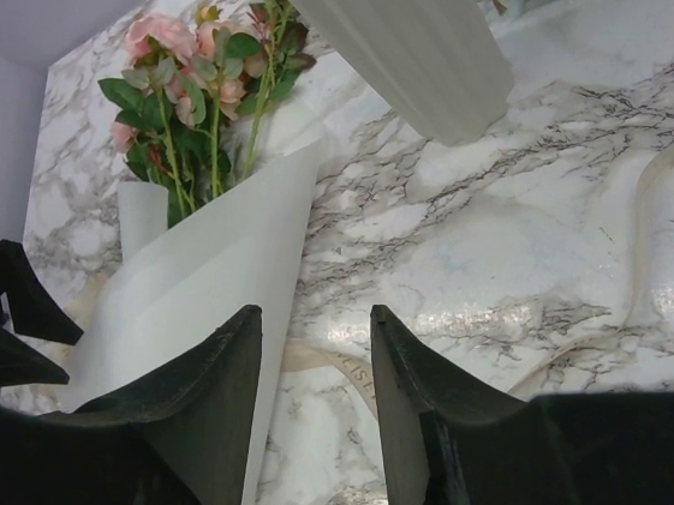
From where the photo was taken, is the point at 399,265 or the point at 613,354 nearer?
the point at 613,354

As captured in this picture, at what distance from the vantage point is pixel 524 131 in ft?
1.11

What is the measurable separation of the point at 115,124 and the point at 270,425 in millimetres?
379

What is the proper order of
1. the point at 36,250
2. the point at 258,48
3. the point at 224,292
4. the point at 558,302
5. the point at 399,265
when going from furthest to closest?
the point at 36,250
the point at 258,48
the point at 224,292
the point at 399,265
the point at 558,302

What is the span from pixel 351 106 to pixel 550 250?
220 millimetres

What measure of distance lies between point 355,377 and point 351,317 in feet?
0.16

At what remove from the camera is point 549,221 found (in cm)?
31.8

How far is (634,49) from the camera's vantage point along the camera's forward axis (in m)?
0.31

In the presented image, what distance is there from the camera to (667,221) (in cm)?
28.0

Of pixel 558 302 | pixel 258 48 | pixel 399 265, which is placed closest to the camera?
pixel 558 302

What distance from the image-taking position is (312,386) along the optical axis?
15.55 inches

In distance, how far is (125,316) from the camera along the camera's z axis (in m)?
0.42

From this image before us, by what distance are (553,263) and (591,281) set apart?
2.6 centimetres

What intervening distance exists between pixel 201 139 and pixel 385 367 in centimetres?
43.3

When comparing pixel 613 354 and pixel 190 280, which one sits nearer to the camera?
pixel 613 354

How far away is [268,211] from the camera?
0.41 meters

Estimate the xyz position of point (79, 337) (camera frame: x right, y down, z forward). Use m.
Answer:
(-0.256, 0.085, 0.463)

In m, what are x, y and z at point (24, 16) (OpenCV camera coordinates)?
(-0.486, -0.368, 0.723)

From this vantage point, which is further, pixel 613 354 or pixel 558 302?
pixel 558 302

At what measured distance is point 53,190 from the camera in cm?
72.9

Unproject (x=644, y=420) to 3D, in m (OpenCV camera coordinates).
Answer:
(0.021, 0.012, 0.033)

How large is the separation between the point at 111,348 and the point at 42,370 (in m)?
0.07

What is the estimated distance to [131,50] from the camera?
1.559 feet
